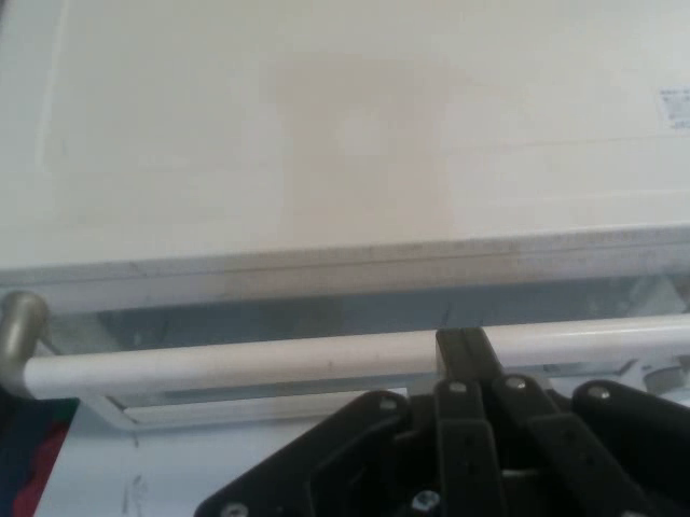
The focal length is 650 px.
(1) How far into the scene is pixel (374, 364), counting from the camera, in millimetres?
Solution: 309 mm
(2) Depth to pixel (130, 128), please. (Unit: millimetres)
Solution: 352 mm
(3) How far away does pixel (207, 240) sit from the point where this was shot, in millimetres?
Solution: 319 mm
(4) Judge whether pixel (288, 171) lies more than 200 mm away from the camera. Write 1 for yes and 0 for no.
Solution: 1
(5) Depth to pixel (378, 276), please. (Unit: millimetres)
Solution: 339 mm
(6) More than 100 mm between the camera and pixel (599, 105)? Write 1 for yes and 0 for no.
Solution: 1
